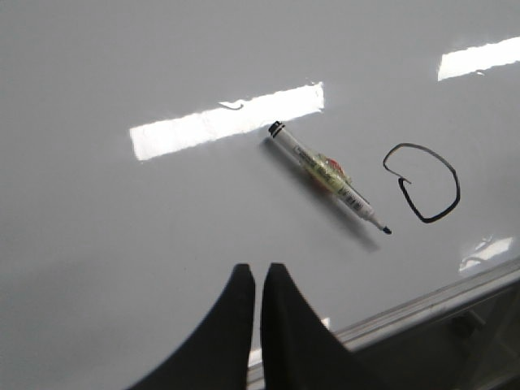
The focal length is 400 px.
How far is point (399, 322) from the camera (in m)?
0.340
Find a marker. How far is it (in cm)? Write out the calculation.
Pixel: (322, 168)
Opposite edges: (272, 124), (375, 214)
Size in pixels = sqrt((375 - 272)^2 + (214 - 124)^2) = 137 px
Real size: about 11.7 cm
Depth = focal length * real size / size in pixels = 400 * 11.7 / 137 = 34.2 cm
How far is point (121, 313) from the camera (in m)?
0.293
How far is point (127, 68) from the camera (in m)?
0.345
